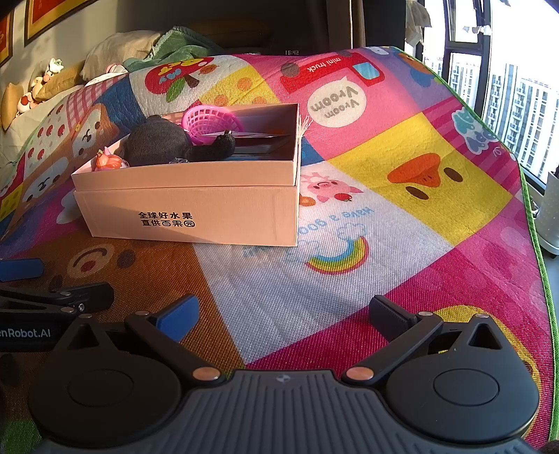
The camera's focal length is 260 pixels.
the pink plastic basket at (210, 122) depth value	30.9 cm.
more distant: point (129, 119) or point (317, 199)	Point (129, 119).
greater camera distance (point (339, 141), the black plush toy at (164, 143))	Point (339, 141).
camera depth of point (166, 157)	22.1 cm.
